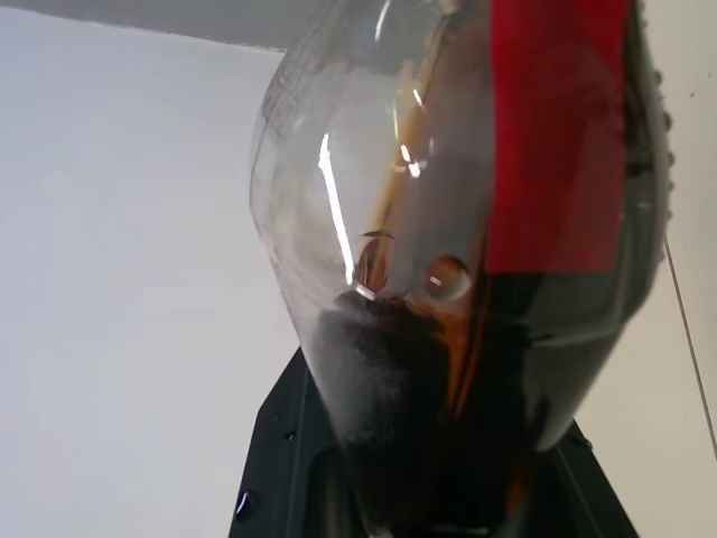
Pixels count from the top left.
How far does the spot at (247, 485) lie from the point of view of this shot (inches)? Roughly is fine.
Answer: 2 inches.
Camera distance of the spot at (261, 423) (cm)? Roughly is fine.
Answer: 7 centimetres.
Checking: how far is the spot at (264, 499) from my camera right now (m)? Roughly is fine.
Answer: 0.06 metres.
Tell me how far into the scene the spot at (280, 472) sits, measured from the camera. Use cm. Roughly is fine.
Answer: 6 centimetres.
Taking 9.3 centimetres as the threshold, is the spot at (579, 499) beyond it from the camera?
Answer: No.
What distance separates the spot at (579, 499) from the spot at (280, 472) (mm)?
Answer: 42 millimetres.
